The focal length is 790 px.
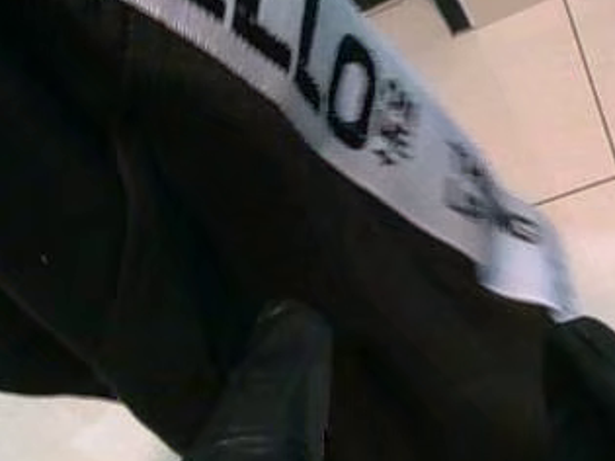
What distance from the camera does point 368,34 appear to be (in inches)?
7.07

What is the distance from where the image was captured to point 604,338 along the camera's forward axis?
0.089m

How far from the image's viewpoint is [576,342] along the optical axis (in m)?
0.087

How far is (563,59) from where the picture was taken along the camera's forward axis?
0.964m

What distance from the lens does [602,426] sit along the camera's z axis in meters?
0.076

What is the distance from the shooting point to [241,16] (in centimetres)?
15.7

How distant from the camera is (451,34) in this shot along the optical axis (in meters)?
1.104

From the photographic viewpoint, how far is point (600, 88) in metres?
0.912
